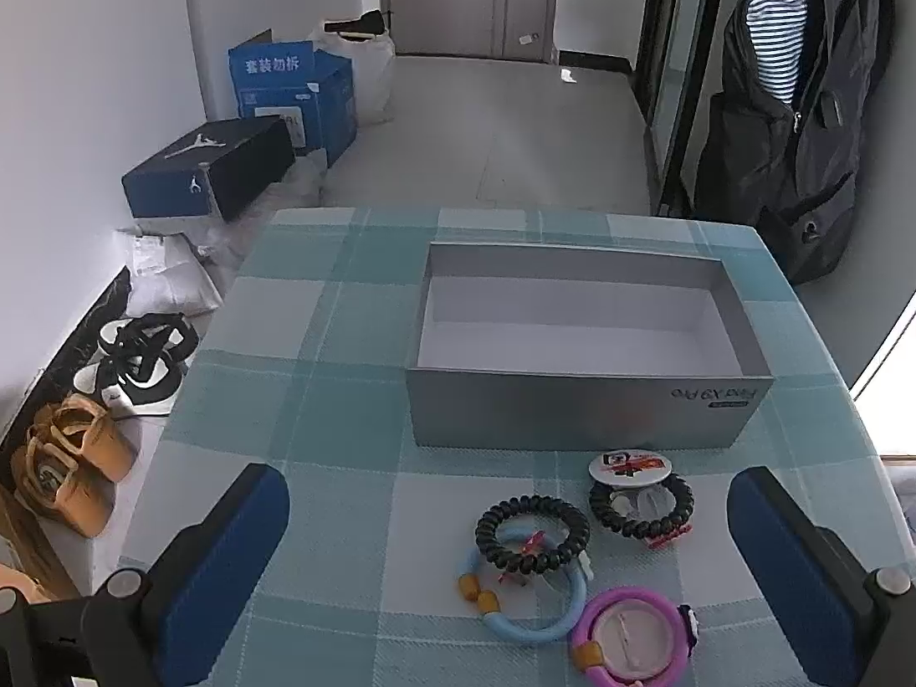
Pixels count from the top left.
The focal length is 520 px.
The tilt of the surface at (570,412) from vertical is 0 deg.
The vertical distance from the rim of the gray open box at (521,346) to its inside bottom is 6.0 cm.
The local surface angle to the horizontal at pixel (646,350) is 1 deg.
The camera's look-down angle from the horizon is 48 deg.
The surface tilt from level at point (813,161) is 83 deg.
